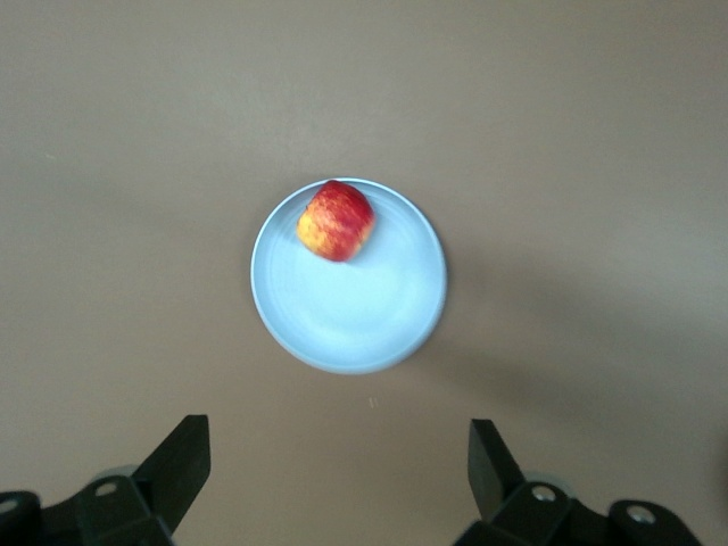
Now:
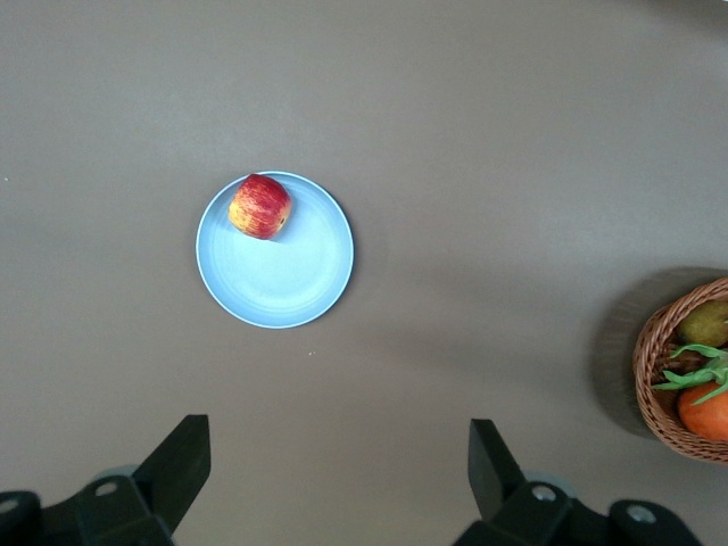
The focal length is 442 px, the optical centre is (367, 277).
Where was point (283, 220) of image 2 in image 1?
[363, 241]
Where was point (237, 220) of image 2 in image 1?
[307, 236]
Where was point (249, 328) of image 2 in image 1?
[302, 361]
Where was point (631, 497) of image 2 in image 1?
on the gripper
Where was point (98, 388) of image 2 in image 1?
[123, 404]
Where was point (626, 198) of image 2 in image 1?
out of view
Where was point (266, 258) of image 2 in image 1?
[333, 282]
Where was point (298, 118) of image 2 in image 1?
[394, 115]
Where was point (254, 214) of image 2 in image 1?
[330, 232]
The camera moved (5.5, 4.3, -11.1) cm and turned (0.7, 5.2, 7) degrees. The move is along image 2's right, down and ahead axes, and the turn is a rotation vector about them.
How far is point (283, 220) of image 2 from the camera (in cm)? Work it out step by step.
In image 1: (363, 241)
Lens distortion: small
With the camera's turn undone = (363, 241) rotated by (-0.7, -5.2, -7) degrees = (319, 249)
Shift in x = 319 − 283 = 36 px
Pixels from centre = 319 − 367 = -48 px
Depth = (focal length × move right − pixels from centre × move ahead) ÷ shift = (442 × 5.5 − (-48) × (-11.1)) ÷ 36 = (2431 − 532.8) ÷ 36 = 1898.2 ÷ 36 = 52.7 cm
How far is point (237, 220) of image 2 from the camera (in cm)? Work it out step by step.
In image 1: (307, 236)
Lens distortion: small
With the camera's turn undone = (307, 236) rotated by (-0.7, -5.2, -7) degrees = (261, 251)
Shift in y = 251 − 220 = 31 px
Pixels from centre = 251 − 277 = -26 px
Depth = (focal length × move down − pixels from centre × move ahead) ÷ shift = (442 × 4.3 − (-26) × (-11.1)) ÷ 31 = (1900.6 − 288.6) ÷ 31 = 1612 ÷ 31 = 52.0 cm
